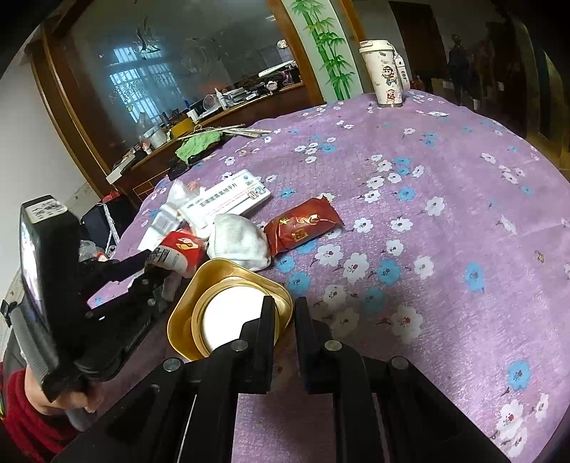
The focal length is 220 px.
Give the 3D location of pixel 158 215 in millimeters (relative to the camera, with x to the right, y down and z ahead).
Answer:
(-156, -39, 246)

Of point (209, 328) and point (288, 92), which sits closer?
point (209, 328)

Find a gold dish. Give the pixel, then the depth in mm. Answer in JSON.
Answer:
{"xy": [185, 320], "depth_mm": 134}

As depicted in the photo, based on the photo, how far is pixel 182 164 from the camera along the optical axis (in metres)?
0.56

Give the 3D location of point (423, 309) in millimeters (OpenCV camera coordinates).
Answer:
(97, 44, 122)

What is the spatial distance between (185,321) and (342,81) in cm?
104.7

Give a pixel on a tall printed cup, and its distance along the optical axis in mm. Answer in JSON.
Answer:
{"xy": [387, 74], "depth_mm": 357}

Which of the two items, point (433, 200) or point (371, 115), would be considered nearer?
point (433, 200)

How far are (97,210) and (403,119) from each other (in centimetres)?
139.7

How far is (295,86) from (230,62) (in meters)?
0.35

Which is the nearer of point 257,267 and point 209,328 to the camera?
point 209,328

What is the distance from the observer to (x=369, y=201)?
0.21 m

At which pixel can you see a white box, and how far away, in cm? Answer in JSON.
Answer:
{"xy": [227, 199], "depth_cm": 25.2}

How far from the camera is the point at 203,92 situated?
795 mm

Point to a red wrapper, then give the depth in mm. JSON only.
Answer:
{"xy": [303, 224], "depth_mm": 189}

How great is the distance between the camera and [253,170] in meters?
0.38

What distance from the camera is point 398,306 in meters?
0.13

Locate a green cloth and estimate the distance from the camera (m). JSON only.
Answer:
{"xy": [199, 142], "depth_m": 0.553}

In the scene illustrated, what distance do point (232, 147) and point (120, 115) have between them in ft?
3.43

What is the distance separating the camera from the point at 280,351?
142 millimetres

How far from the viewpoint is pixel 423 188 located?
0.20 m

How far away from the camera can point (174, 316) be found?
0.426 feet
